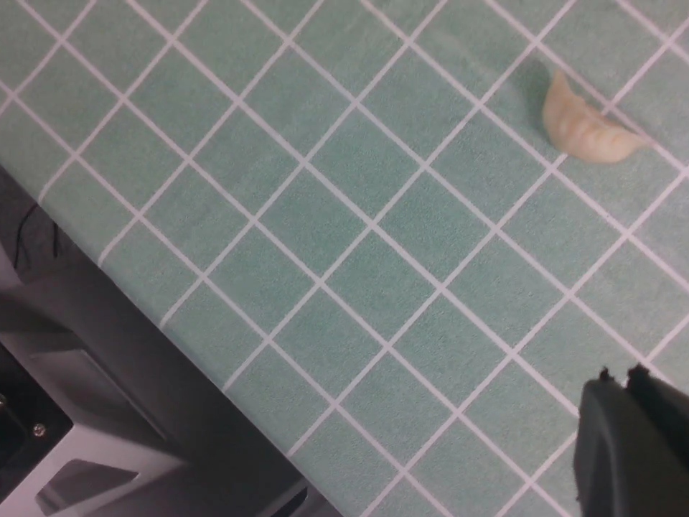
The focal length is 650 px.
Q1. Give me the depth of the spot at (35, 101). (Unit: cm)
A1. Somewhere near 36.7 cm.

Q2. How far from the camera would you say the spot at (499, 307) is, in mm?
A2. That's 323 mm.

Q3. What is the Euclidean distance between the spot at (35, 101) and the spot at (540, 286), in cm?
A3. The distance is about 28.9 cm.

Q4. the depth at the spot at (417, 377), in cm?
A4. That's 32.8 cm.

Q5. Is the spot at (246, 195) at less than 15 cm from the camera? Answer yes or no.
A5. no

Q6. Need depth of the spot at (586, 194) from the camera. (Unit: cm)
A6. Close to 31.8 cm.

